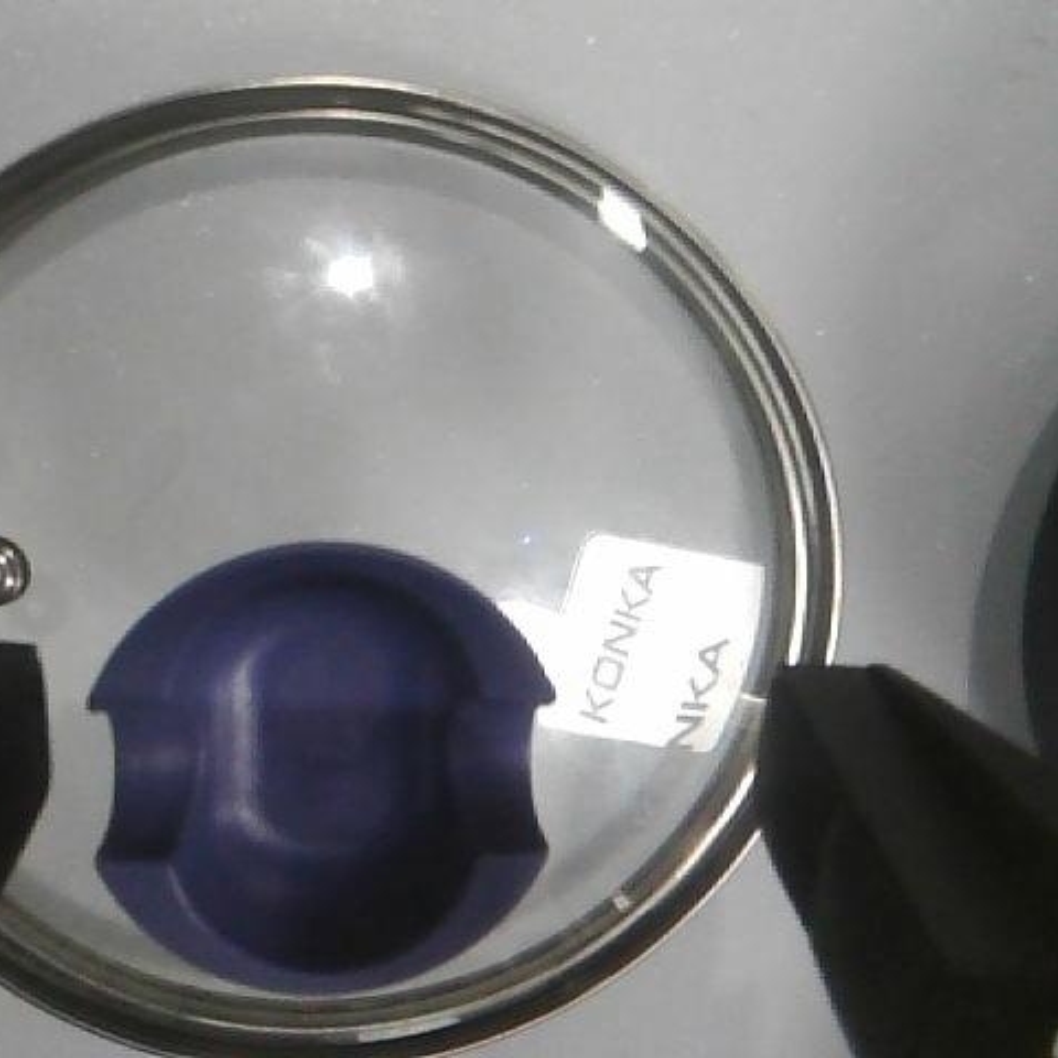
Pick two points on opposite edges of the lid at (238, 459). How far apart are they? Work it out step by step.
Real span ≈ 17.6 cm
Edges: (20, 162), (614, 970)
Apparent span = √((614 − 20)² + (970 − 162)²) = 1003 px
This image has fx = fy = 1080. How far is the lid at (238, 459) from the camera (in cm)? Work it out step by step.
Depth = focal length × real span ÷ apparent span = 1080 × 17.6 ÷ 1003 = 19.0 cm
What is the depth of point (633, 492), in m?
0.192
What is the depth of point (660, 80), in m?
0.176
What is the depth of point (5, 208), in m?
0.170
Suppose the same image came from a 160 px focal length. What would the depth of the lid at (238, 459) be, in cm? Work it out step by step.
Depth = focal length × real span ÷ apparent span = 160 × 17.6 ÷ 1003 = 2.8 cm
